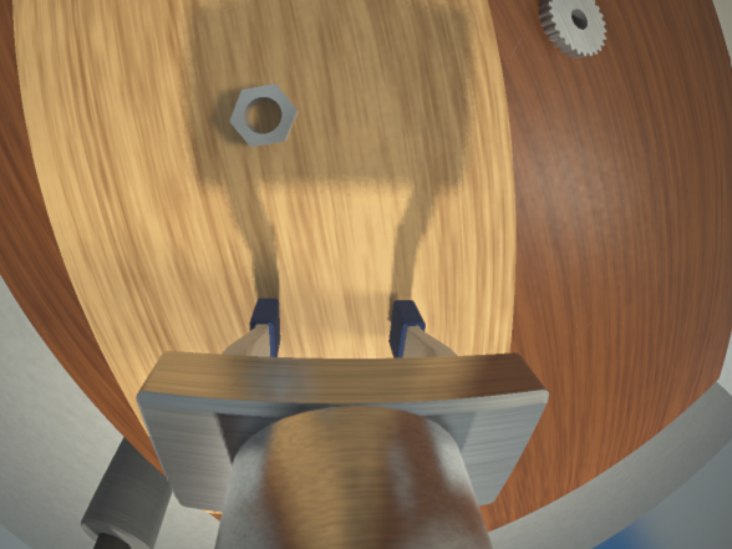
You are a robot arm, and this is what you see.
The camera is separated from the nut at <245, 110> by 13.7 cm.
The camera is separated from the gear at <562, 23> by 13.9 cm.
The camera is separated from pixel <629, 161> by 18.4 cm.
